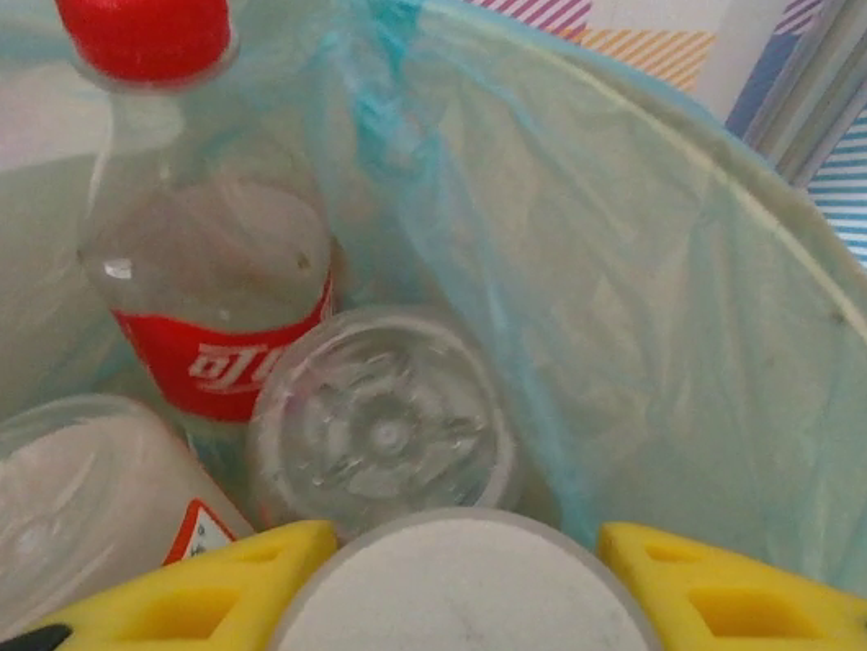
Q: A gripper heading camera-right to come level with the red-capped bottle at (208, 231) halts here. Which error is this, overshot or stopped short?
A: overshot
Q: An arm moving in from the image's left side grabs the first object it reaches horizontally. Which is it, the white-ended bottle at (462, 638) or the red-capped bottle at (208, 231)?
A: the red-capped bottle
